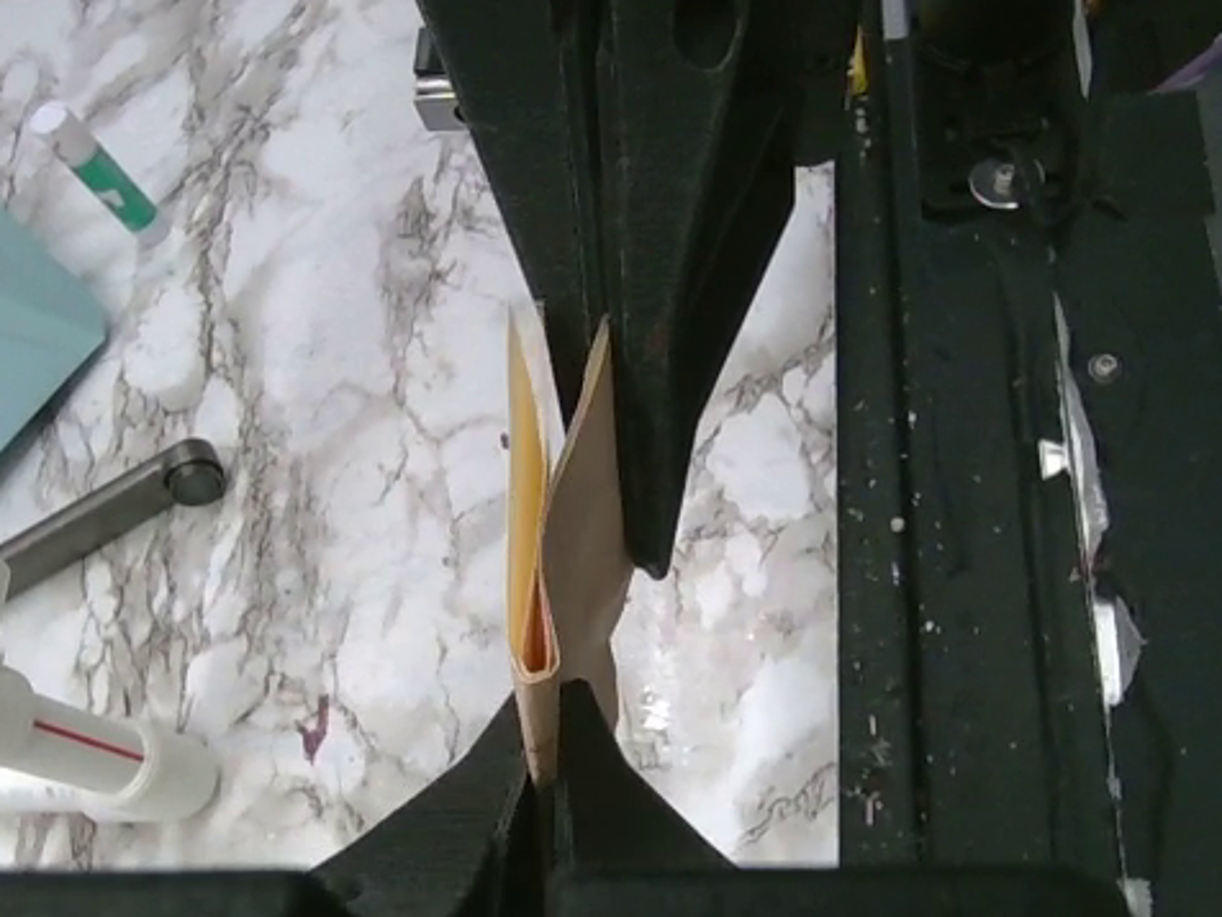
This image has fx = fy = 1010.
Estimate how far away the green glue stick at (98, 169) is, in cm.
49.1
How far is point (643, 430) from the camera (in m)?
0.15
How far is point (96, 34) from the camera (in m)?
0.62
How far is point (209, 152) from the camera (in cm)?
55.6
